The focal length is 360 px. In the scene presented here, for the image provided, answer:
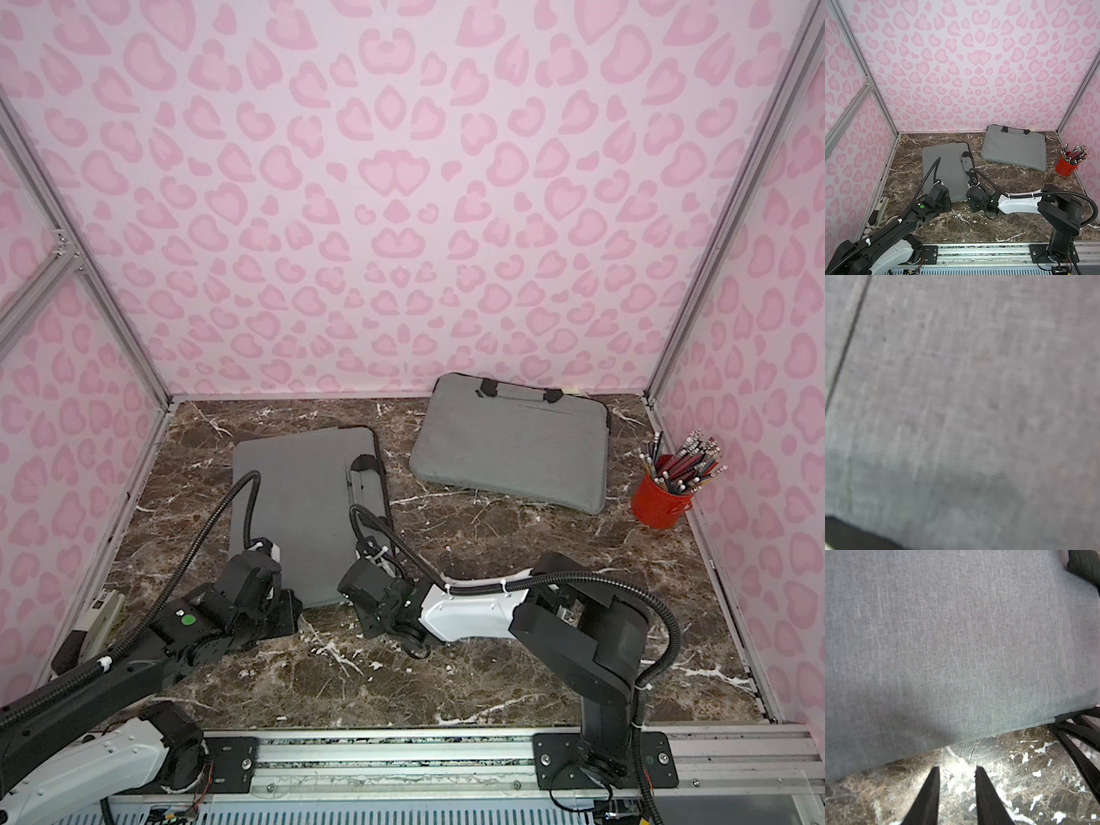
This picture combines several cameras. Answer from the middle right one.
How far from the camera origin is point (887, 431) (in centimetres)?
6.8

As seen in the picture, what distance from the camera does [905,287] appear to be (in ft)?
0.222

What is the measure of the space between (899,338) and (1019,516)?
3.7cm

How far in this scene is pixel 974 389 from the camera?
0.224ft

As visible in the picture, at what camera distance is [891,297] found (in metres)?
0.067

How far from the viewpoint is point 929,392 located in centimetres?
6.8

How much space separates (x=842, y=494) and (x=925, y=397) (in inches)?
0.93

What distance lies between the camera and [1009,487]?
0.224 feet

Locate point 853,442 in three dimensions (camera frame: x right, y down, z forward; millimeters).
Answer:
(-21, 5, 68)

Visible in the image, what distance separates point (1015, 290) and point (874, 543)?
0.054 m

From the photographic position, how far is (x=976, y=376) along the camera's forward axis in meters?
0.068

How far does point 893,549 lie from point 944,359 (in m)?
0.037

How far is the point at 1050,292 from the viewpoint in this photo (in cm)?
6.9

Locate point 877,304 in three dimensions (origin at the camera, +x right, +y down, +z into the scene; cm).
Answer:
(-1.7, -2.0, 6.7)

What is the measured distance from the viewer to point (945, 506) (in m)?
0.070

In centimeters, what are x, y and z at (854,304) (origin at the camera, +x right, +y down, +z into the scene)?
(-2.1, -2.0, 6.7)
